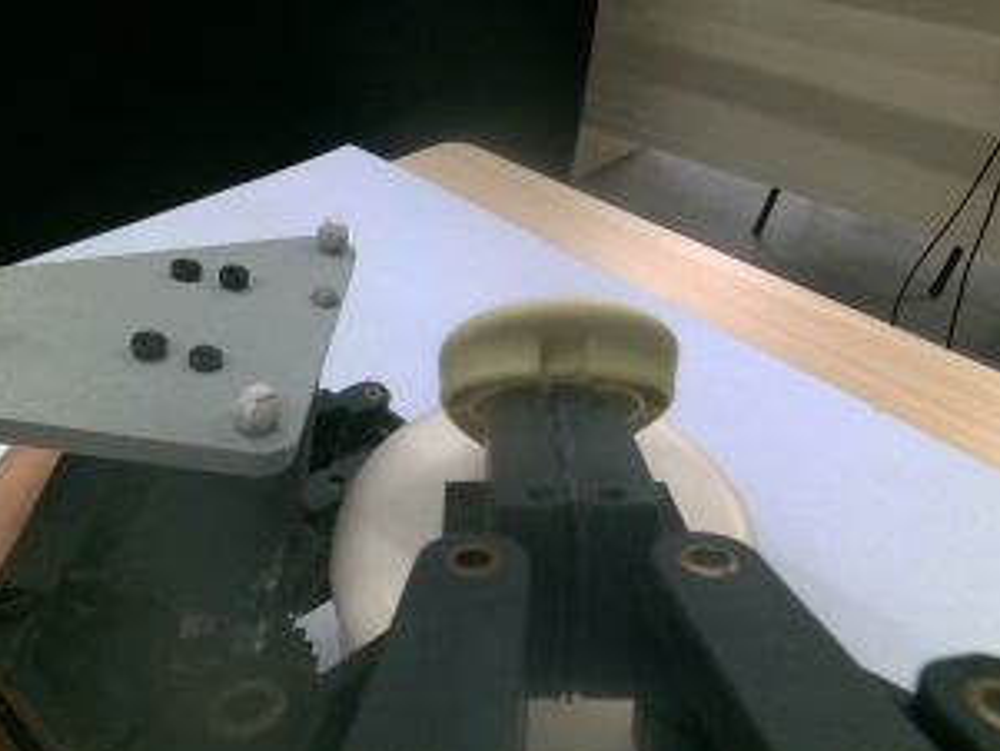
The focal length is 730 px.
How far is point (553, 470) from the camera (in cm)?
8.2
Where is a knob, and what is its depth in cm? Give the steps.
Position in the image: (559, 353)
Edge pixels: (438, 377), (676, 357)
Size in the image = √((676 - 438)² + (377 - 357)²) = 239 px
Real size ≈ 3.6 cm
Depth = focal length · real size / size in the image = 730 · 3.6 / 239 = 11.0 cm
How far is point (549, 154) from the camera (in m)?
1.397
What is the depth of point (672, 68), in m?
1.427
